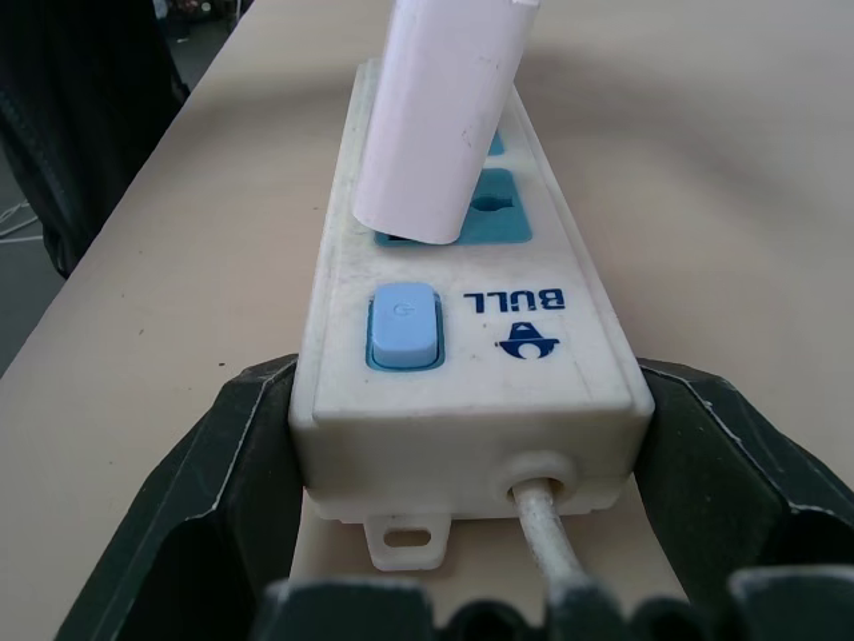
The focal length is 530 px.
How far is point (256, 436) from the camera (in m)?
0.07
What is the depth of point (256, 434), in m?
0.07
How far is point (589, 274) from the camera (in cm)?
9.9
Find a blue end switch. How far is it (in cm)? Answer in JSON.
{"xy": [402, 326], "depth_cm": 8.6}
